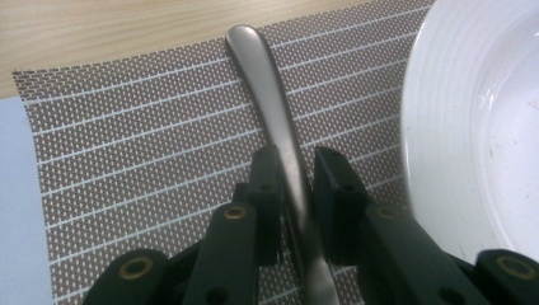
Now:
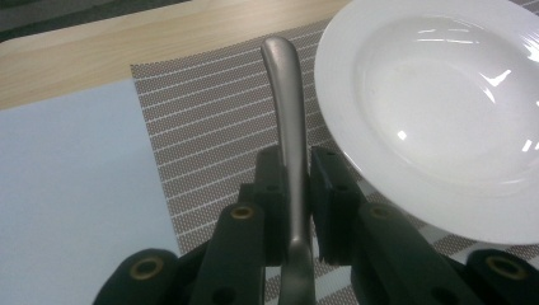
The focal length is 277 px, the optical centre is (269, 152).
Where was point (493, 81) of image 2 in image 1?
out of view
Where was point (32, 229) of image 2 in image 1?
out of view
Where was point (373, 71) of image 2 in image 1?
[495, 111]
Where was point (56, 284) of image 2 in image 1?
out of view
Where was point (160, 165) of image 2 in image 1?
[62, 297]
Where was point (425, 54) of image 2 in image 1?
out of view
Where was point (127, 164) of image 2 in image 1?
out of view
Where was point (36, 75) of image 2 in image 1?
out of view
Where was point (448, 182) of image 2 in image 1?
out of view
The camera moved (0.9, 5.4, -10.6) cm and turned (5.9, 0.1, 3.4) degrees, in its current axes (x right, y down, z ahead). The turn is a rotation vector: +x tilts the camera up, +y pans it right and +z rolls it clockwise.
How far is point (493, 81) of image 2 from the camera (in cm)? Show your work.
In image 1: out of view, so can't triangulate
Depth ≈ 22.4 cm
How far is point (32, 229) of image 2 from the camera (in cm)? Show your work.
In image 1: out of view, so can't triangulate
Depth ≈ 17.4 cm
